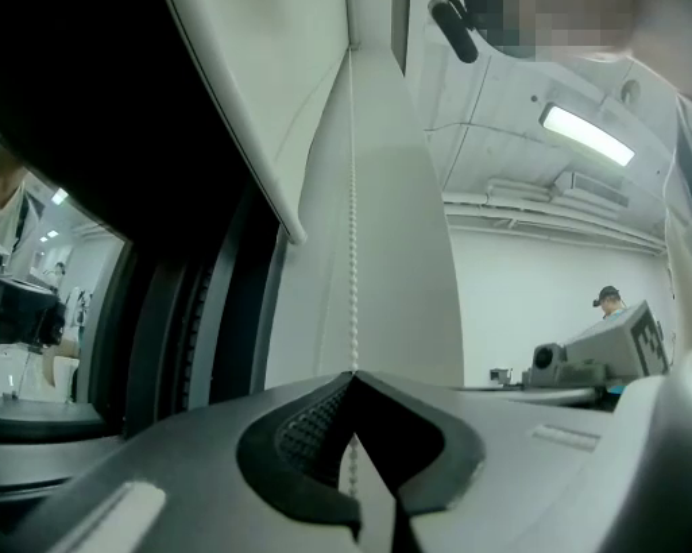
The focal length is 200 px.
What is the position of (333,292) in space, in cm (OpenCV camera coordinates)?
(-1.5, 1.9, 24.4)

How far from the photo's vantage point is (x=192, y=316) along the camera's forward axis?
6.51 inches

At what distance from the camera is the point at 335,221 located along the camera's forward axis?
0.280m

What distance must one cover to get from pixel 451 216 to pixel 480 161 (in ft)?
2.041

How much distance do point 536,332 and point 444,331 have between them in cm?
232.2

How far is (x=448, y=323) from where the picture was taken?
8.38 inches

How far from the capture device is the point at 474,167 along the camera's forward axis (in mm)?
1622

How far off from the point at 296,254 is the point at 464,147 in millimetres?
1969

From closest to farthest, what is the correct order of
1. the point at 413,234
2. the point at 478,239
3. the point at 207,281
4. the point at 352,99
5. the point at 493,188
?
the point at 207,281 < the point at 413,234 < the point at 352,99 < the point at 493,188 < the point at 478,239

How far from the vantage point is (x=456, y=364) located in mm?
194

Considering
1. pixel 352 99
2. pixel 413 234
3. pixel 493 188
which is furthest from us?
pixel 493 188

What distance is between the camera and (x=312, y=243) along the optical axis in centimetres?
27.1

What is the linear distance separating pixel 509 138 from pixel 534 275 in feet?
4.799

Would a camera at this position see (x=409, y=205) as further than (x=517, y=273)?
No

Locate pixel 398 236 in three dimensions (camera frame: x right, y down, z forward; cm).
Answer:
(7.0, -5.3, 26.1)

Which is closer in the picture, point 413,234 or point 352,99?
point 413,234

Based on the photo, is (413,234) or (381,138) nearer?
(413,234)

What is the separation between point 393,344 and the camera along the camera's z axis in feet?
0.699

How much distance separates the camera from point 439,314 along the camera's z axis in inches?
8.58

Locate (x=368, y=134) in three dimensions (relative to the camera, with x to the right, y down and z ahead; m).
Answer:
(0.044, -0.285, 0.355)

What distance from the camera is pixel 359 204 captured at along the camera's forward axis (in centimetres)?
28.8

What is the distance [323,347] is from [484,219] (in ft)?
7.830

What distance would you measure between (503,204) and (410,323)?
80.48 inches
